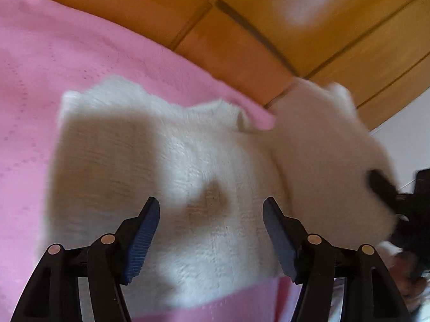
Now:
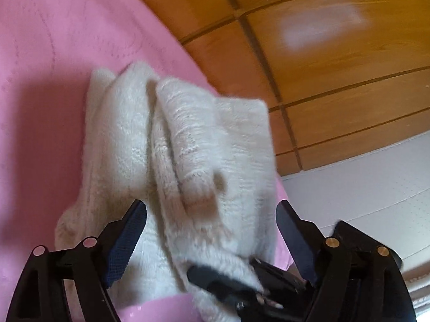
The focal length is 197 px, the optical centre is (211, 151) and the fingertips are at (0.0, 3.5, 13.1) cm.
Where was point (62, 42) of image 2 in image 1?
[32, 82]
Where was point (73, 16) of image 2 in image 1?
[39, 58]
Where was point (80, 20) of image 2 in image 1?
[47, 59]
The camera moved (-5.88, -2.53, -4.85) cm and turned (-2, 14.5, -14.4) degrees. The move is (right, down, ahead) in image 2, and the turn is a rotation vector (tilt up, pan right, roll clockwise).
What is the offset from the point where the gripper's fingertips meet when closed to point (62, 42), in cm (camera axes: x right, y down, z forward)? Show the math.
In image 1: (32, 82)
Lens distortion: too large to triangulate
Estimated depth ≈ 14.0 cm
Right of the camera ≈ -15.9 cm
Down from the camera ≈ -11.6 cm
Offset = (right, down, depth) − fingertips = (-15.9, -11.6, 14.0) − (0.0, 3.5, 13.1) = (-15.9, -15.1, 0.9) cm
Between the fingers? no
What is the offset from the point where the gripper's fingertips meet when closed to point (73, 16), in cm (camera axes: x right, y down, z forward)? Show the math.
In image 1: (39, 58)
Lens distortion: too large to triangulate
Estimated depth ≈ 15.2 cm
Right of the camera ≈ -16.9 cm
Down from the camera ≈ -16.6 cm
Offset = (right, down, depth) − fingertips = (-16.9, -16.6, 15.2) − (0.0, 3.5, 13.1) = (-16.9, -20.1, 2.1) cm
Between the fingers? no
